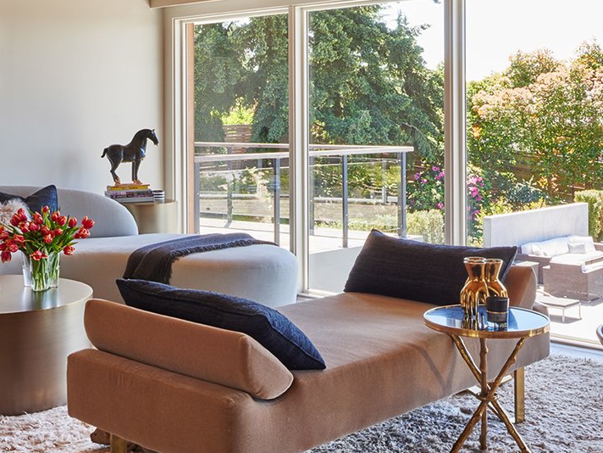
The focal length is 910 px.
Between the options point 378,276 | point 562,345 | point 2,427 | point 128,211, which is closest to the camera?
point 2,427

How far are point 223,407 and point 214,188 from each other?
5.02 metres

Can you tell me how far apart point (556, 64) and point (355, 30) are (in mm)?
1588

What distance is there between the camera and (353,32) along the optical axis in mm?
6627

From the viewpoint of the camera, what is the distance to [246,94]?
727 cm

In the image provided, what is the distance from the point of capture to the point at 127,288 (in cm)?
314

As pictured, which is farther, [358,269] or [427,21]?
[427,21]

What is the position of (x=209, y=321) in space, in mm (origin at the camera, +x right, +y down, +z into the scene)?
(-296, 303, 2898)

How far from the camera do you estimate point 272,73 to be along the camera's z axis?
7.10 metres

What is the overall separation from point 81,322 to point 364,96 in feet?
10.4

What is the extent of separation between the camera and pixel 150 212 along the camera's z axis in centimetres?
705

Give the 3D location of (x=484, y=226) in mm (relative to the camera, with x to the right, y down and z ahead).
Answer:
(1155, 8, 5902)

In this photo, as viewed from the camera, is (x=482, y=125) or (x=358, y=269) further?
(x=482, y=125)

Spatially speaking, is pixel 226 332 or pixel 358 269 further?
pixel 358 269

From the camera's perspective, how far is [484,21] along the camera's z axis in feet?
19.4

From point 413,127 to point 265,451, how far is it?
3.87 metres

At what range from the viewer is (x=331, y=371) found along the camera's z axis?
3011 mm

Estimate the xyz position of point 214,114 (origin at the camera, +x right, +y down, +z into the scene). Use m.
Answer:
(-0.72, -0.91, 7.50)

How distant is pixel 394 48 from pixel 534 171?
4.43ft

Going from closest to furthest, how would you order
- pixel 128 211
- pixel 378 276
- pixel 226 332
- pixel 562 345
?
pixel 226 332 → pixel 378 276 → pixel 562 345 → pixel 128 211

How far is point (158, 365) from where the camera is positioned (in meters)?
2.91

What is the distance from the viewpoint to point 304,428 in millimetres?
2878

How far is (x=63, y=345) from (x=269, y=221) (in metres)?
3.34
